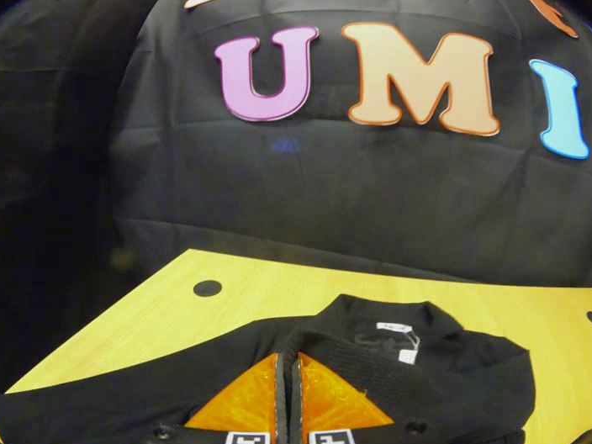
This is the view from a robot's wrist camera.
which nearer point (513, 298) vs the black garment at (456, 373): The black garment at (456, 373)
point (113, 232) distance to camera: 94.7 cm
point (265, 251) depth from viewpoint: 80.6 cm
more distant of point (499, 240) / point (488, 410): Point (499, 240)
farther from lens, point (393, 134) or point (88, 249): Point (88, 249)
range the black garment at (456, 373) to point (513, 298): 32.4 cm
